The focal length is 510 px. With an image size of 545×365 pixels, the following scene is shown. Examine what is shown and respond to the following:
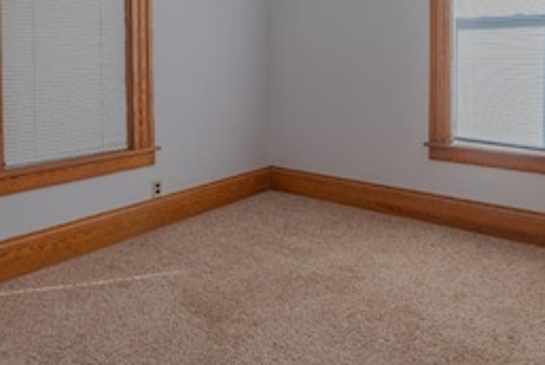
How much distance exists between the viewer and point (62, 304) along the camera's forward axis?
8.28 ft

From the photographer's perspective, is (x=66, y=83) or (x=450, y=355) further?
(x=66, y=83)

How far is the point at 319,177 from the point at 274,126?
60cm

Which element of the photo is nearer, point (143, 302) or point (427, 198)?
point (143, 302)

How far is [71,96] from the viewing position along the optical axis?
2966 mm

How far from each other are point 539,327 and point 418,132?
5.21 ft

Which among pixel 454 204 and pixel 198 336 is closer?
pixel 198 336

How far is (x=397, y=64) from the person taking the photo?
3428mm

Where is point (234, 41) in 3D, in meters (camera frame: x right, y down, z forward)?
(-0.29, -1.11, 3.84)

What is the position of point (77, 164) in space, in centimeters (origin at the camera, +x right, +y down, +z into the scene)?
(-108, -14, 302)

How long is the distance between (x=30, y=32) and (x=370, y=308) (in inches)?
86.2

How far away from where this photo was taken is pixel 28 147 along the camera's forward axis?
2828mm

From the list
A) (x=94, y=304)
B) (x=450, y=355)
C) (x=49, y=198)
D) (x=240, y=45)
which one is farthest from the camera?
(x=240, y=45)

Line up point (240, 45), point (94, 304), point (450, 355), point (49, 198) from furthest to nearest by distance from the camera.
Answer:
point (240, 45) > point (49, 198) > point (94, 304) > point (450, 355)

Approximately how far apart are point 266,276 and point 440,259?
952 millimetres

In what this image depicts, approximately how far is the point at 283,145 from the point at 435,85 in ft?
4.68

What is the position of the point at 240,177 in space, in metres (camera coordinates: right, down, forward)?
(-0.23, -0.08, 4.09)

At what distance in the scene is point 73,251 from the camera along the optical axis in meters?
3.07

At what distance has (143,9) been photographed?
3.15 m

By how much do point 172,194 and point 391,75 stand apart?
1710mm

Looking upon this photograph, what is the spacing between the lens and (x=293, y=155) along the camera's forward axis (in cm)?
418

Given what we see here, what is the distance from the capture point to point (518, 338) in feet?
6.80

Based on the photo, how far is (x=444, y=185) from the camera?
3367mm
